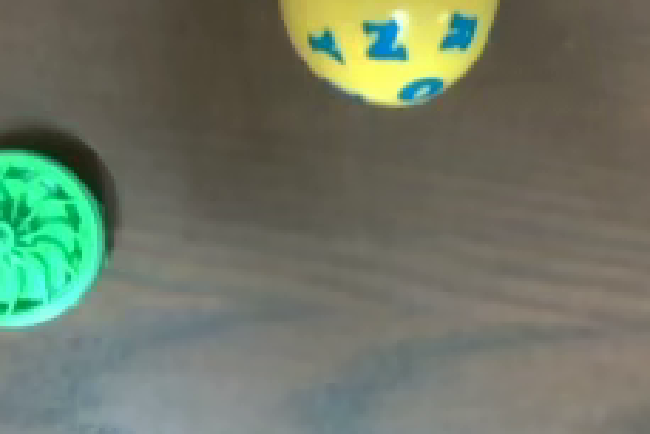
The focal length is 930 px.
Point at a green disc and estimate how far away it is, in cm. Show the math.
Position in the image: (9, 228)
Opposite edges: (11, 151), (11, 327)
Span in the image = 327 - 151 = 176 px
True span ≈ 5.1 cm
Depth = focal length · true span / span in the image = 930 · 5.1 / 176 = 26.9 cm
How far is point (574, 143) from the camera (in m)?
0.323
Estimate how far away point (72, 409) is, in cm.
29.4
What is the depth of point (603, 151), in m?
0.324
